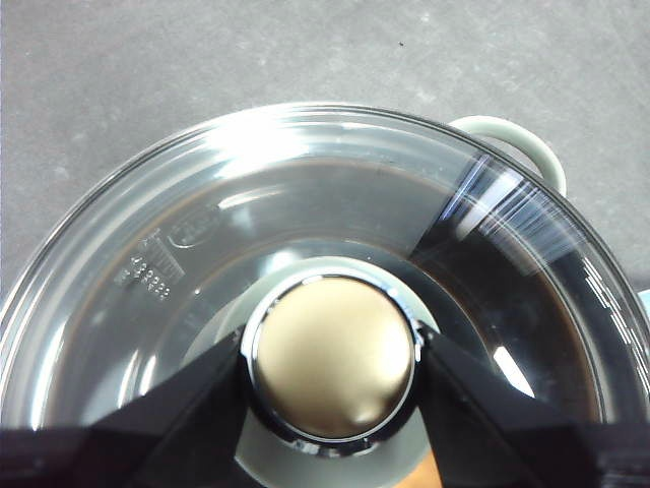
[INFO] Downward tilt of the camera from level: 67°
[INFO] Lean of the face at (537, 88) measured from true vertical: 90°
